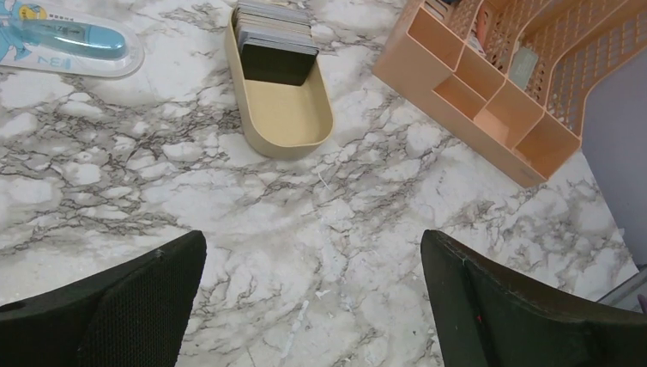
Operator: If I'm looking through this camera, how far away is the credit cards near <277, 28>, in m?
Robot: It's roughly 0.427 m from the lens.
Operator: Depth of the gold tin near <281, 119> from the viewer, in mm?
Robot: Maybe 457 mm.
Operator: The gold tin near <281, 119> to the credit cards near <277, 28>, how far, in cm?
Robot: Approximately 10.2 cm.
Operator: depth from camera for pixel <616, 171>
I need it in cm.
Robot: Roughly 69.8 cm from the viewpoint.
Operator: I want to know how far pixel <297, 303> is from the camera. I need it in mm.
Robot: It's 398 mm away.
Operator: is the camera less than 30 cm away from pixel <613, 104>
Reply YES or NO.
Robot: NO.
